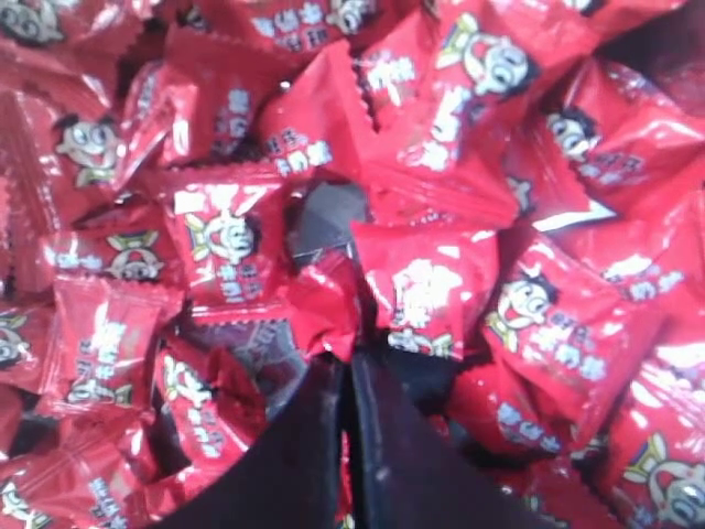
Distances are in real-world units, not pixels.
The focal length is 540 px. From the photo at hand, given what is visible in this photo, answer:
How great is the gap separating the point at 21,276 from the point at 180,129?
59mm

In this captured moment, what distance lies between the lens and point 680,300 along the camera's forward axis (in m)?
0.10

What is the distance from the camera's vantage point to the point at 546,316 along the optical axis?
0.353ft

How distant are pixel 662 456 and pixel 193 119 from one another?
0.11 m

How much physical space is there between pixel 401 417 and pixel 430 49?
68 millimetres

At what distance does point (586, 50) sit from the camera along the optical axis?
9.2cm

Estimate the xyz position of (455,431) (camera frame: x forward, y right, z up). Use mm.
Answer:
(131, 25, -46)

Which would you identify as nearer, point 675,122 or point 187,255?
point 675,122

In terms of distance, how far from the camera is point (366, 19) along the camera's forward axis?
0.11 m

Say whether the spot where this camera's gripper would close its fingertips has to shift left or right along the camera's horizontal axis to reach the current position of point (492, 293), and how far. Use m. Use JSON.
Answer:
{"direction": "right", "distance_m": 0.031}

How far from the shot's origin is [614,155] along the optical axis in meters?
0.10

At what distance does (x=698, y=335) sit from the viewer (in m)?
0.10

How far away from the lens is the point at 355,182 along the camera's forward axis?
0.379 ft

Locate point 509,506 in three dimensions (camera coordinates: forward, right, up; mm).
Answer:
(63, 18, -31)

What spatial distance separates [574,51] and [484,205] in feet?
0.10

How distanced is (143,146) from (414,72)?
5.5 centimetres

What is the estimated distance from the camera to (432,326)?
4.44 inches

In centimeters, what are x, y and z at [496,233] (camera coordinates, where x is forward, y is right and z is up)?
(10.7, 2.9, 0.2)

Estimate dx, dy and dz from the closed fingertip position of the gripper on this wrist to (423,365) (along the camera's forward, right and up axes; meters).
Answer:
(0.009, 0.018, 0.002)

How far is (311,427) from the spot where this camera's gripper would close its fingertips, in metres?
0.04

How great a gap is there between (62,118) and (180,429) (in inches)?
2.90

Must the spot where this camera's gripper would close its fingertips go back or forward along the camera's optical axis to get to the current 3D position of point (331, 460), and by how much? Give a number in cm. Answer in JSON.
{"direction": "back", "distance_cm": 4.5}

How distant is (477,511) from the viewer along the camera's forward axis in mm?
62
